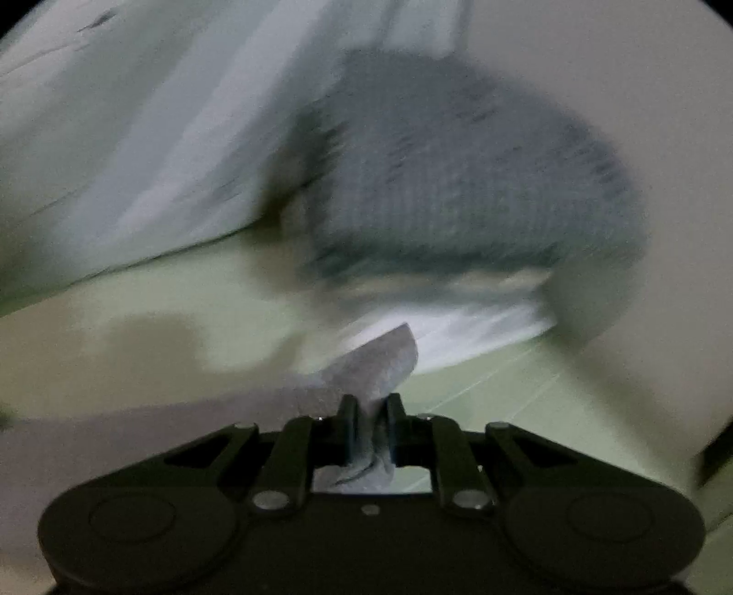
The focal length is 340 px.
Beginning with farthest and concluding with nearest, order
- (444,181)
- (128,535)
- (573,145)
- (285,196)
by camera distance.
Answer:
(285,196)
(573,145)
(444,181)
(128,535)

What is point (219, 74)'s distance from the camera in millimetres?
279

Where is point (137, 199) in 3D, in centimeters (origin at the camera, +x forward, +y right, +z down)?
(30.7, -27.2, -13.9)

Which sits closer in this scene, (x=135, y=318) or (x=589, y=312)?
(x=135, y=318)

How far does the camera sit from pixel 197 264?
1.228ft

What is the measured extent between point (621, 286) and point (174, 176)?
551 millimetres

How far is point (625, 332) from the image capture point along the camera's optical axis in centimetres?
34.8

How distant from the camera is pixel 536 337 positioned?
1.279ft

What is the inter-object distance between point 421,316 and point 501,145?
160mm

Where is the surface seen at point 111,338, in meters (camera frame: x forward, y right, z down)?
(0.249, -0.245, 0.018)

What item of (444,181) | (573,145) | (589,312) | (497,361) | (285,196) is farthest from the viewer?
(285,196)

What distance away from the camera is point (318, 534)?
1.85 inches

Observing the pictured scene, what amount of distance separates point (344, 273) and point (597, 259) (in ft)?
1.060

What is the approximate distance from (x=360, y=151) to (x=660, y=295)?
36.8 cm

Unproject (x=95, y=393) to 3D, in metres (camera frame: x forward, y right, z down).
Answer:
(0.200, -0.221, 0.059)

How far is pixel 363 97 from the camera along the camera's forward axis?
23.7 centimetres

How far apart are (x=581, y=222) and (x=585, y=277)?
198mm

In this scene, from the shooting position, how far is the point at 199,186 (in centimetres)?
34.3

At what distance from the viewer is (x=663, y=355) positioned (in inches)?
12.05

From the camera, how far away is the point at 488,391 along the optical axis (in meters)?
0.300

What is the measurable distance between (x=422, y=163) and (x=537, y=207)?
8.8cm

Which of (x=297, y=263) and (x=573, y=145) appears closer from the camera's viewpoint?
(x=573, y=145)
